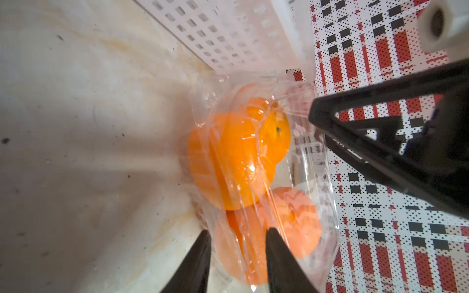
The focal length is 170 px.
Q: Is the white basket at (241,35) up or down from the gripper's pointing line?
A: up
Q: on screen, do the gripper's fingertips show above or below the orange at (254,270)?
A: above
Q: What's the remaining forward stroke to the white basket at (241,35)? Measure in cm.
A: ~8.9 cm
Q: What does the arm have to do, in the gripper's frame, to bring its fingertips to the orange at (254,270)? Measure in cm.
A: right by 1.3 cm, down by 4.3 cm and forward by 0.7 cm
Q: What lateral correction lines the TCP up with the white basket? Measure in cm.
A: right by 0.4 cm
